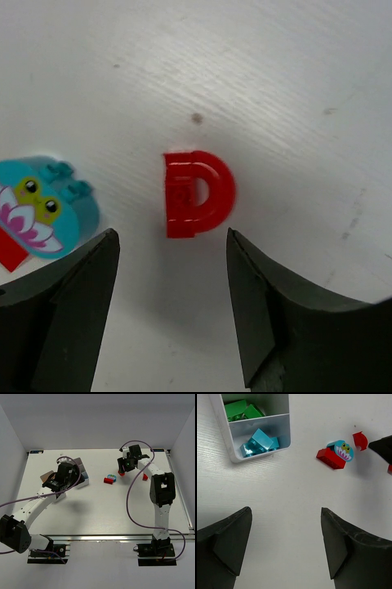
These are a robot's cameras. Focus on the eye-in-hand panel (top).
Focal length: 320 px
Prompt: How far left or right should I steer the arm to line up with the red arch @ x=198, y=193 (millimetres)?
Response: 13 millimetres to the right

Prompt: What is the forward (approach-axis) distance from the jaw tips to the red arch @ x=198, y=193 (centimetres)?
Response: around 4.3 centimetres

